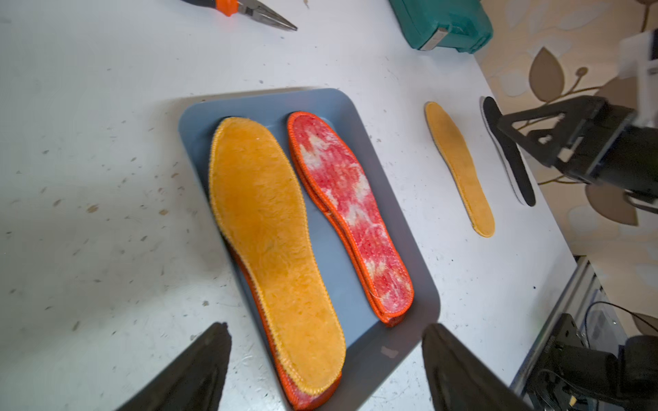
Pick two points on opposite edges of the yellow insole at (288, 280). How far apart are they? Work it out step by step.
Real span ~ 23.9 cm
Edges: (224, 119), (330, 385)
Span in pixels = sqrt((330 - 224)**2 + (385 - 119)**2) = 286 px
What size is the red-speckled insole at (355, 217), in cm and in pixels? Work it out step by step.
Real span ~ 24.1 cm
Edges: (297, 112), (406, 309)
Span in pixels = sqrt((406 - 297)**2 + (309 - 112)**2) = 225 px
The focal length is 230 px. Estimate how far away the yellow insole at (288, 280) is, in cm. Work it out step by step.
Distance = focal length * real span / span in pixels = 230 * 23.9 / 286 = 19.2 cm
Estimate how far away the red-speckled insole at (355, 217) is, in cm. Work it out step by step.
Distance = focal length * real span / span in pixels = 230 * 24.1 / 225 = 24.6 cm
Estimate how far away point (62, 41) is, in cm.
19.5
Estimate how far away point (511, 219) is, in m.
0.436
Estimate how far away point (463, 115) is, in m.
0.458
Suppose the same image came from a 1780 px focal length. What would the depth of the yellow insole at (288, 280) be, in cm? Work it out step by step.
Distance = focal length * real span / span in pixels = 1780 * 23.9 / 286 = 148.7 cm
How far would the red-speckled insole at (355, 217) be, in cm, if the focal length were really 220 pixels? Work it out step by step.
Distance = focal length * real span / span in pixels = 220 * 24.1 / 225 = 23.6 cm
